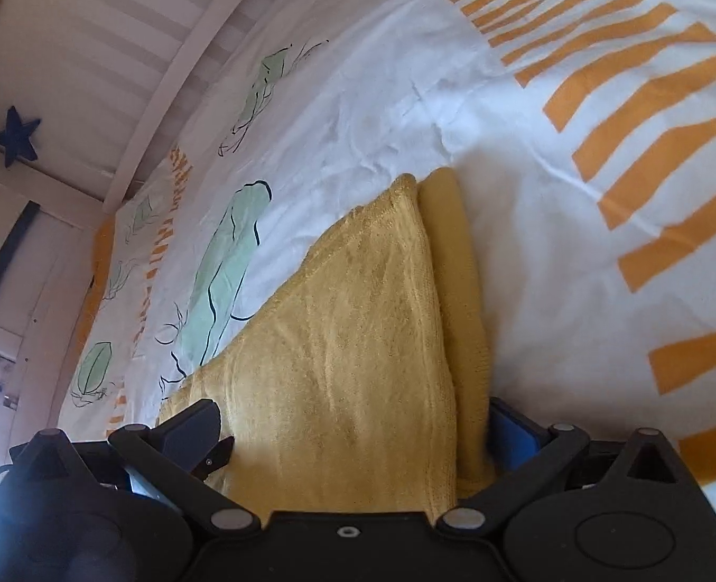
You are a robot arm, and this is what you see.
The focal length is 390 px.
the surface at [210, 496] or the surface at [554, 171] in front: The surface at [210, 496].
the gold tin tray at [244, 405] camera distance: Not in the image.
